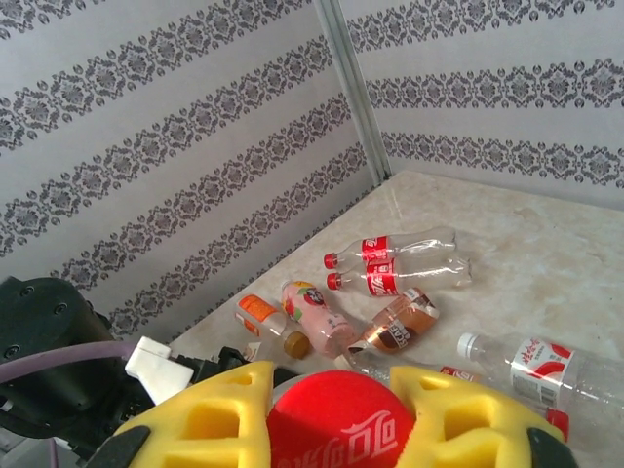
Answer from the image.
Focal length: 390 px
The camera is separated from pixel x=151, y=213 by 0.753 m.
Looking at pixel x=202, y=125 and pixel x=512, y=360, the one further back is pixel x=202, y=125.
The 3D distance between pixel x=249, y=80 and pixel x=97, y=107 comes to 0.292 m.
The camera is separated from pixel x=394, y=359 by 0.523 m.
